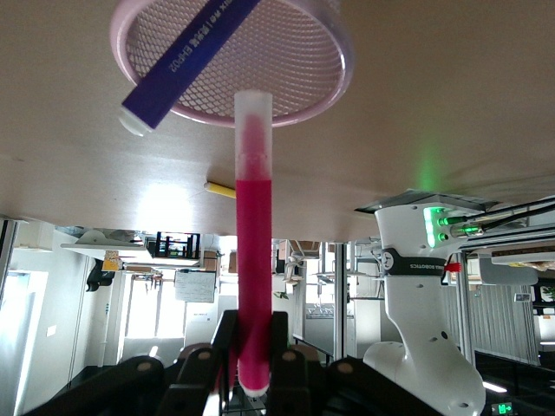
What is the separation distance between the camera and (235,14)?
127 millimetres

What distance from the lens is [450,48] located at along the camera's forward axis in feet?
0.806

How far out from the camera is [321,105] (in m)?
0.154

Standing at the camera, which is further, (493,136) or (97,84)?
(493,136)

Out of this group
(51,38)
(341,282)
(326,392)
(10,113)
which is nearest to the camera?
(326,392)

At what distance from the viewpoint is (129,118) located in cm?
13.2

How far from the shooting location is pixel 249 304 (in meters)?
0.142

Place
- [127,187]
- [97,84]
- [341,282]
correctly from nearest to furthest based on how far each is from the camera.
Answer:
[97,84] < [127,187] < [341,282]

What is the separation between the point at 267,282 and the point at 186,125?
0.289 meters

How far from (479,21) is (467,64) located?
47mm

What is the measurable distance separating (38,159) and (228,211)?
43.3cm

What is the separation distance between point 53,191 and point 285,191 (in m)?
0.493

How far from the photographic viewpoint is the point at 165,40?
12.8cm

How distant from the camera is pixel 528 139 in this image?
15.44 inches

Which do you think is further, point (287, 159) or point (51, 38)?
point (287, 159)

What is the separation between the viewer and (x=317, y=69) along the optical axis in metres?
0.146

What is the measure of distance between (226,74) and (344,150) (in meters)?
0.308

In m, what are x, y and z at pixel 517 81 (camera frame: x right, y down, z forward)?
(0.202, -0.109, 0.283)

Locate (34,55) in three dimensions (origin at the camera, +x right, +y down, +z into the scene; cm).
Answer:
(-19.7, -12.4, 26.6)

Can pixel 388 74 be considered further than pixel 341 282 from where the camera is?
No

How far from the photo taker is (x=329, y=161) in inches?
19.14

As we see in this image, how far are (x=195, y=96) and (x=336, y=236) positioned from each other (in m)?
1.111

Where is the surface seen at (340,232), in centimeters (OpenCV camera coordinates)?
(20.9, 8.1, 115.9)
